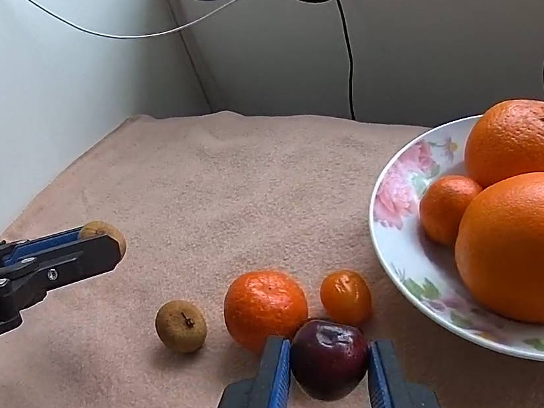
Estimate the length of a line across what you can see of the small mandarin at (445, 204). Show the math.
Real size ≈ 3.5 cm
Opposite edges: (429, 238), (460, 176)
Apparent size = √((460 − 429)² + (238 − 176)²) = 69 px
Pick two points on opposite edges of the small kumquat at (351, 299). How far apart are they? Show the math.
Real size ≈ 2.4 cm
Opposite edges: (320, 299), (371, 299)
Apparent size = 371 − 320 = 51 px
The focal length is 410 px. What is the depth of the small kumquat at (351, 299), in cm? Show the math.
Distance = focal length × real size / apparent size = 410 × 2.4 / 51 = 19.3 cm
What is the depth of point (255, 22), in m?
0.45
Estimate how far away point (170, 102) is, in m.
0.53
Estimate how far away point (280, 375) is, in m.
0.10
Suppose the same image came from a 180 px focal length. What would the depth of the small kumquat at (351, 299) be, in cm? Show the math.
Distance = focal length × real size / apparent size = 180 × 2.4 / 51 = 8.5 cm
